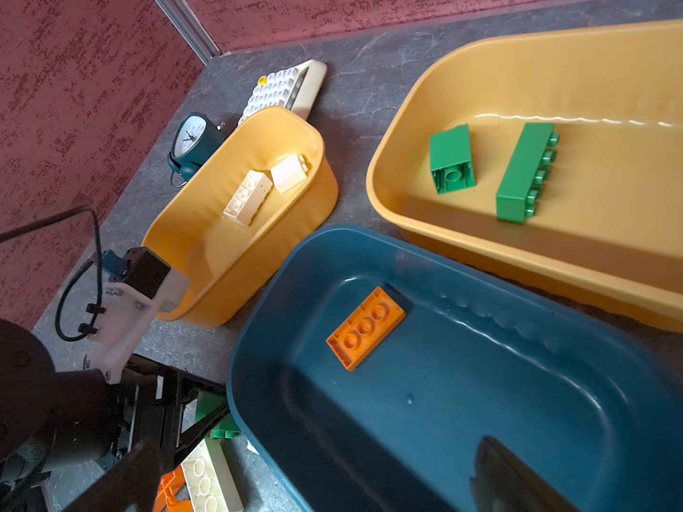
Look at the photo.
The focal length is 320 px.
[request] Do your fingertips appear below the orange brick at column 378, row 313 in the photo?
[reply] yes
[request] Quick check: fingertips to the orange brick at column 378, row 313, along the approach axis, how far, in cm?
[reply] ~16.6 cm
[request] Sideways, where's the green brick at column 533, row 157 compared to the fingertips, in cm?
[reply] 15.9 cm to the right
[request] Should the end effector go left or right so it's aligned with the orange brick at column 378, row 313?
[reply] right
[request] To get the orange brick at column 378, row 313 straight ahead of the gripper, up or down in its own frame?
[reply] down
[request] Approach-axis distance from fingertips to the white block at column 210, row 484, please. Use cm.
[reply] ~10.8 cm
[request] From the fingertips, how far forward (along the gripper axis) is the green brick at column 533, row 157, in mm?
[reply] ~182 mm
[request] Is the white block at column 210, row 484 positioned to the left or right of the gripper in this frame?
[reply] left
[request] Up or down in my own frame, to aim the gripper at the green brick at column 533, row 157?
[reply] up
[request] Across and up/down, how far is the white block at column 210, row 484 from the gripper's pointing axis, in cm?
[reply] 8.7 cm to the left and 17.9 cm down
